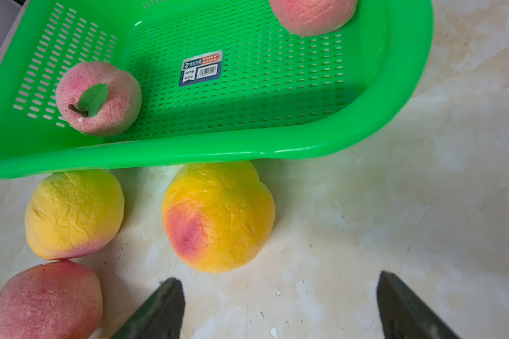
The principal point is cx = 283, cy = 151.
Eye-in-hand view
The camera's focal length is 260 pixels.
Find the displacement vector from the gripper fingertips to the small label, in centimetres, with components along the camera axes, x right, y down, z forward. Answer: (-9.1, -13.2, 20.5)
